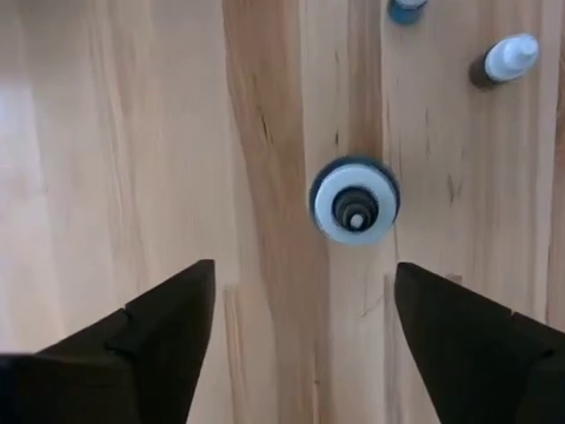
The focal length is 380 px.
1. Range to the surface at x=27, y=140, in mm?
Somewhere near 252 mm.
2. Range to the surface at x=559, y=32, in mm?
Somewhere near 193 mm.
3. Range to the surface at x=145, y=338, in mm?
Somewhere near 63 mm.
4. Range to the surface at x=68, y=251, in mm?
Somewhere near 259 mm.
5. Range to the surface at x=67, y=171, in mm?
Somewhere near 250 mm.
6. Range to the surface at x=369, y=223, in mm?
Somewhere near 126 mm.
